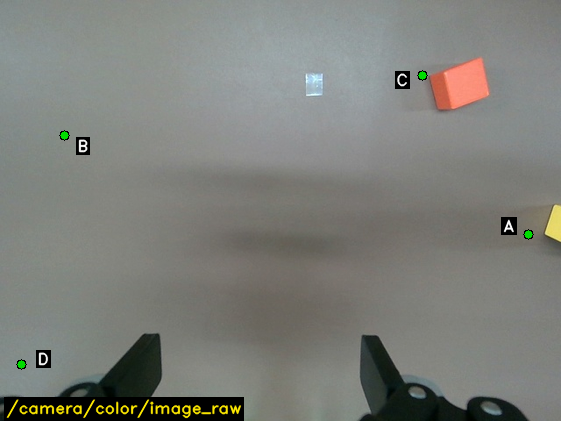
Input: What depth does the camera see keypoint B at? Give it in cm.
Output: 51.4 cm
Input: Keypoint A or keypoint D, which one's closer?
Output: keypoint A
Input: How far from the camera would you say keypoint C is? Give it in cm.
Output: 47.5 cm
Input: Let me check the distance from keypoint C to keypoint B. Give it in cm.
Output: 53.7 cm
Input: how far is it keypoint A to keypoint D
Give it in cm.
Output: 92.4 cm
